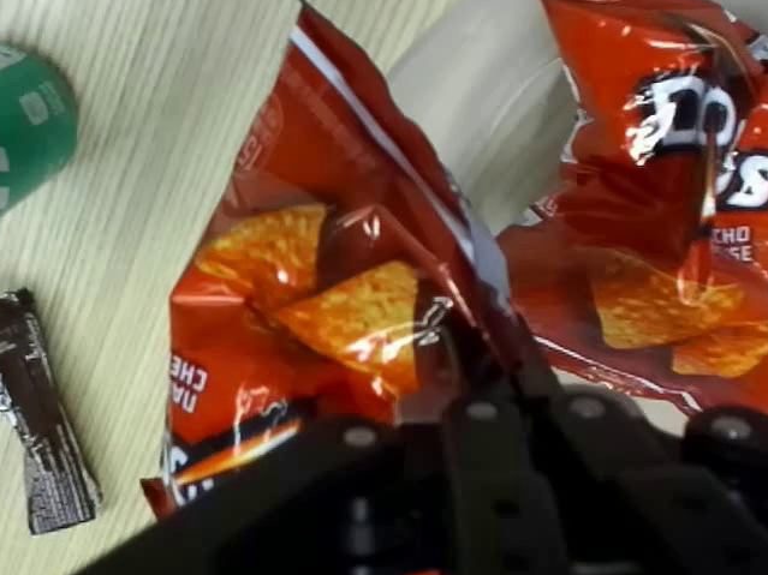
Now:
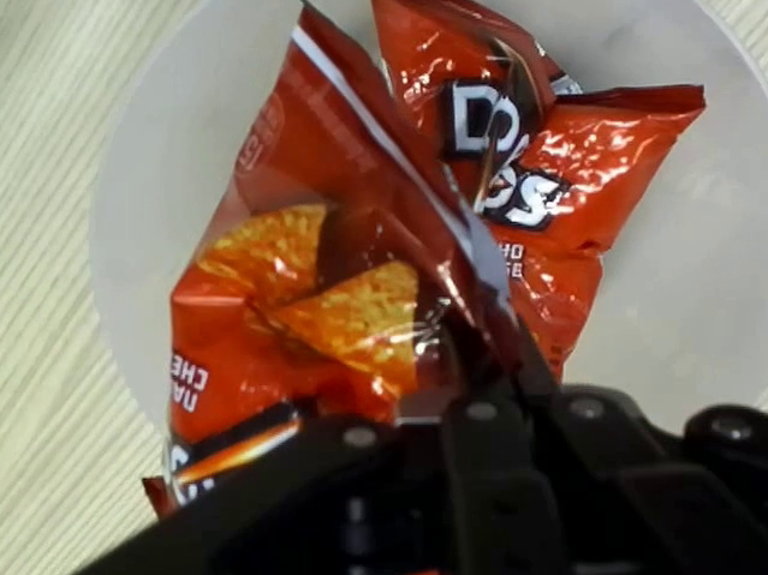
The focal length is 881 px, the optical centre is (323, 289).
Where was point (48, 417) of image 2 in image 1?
hidden
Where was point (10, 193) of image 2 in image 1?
hidden
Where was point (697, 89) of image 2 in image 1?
out of view
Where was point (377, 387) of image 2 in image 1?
moved
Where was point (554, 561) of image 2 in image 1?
on the gripper
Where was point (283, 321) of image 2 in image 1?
moved
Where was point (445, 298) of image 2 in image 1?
moved
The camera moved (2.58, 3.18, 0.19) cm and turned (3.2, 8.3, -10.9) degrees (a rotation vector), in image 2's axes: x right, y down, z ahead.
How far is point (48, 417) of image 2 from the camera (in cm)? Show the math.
Same point in image 1: hidden, so can't triangulate
Depth ≈ 39.3 cm
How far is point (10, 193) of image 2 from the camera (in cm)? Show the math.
Same point in image 1: hidden, so can't triangulate
Depth ≈ 35.8 cm
